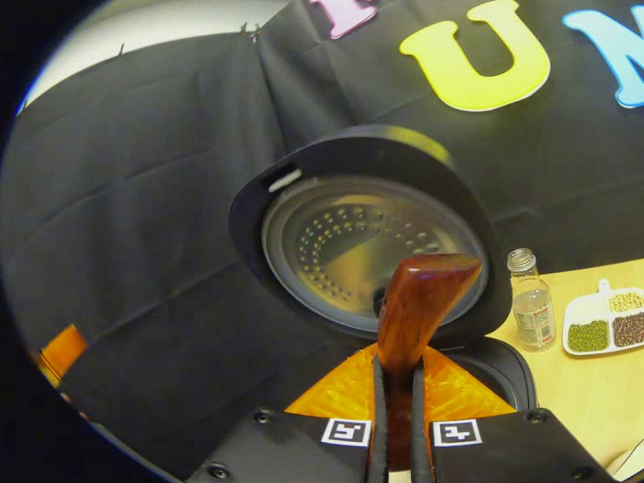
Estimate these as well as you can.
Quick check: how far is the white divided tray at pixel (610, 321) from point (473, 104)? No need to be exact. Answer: 599 millimetres
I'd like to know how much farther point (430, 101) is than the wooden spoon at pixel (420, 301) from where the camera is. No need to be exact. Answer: 481 millimetres
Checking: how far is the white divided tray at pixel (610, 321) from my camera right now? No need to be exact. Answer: 227 millimetres
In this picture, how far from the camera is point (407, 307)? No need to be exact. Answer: 92 millimetres
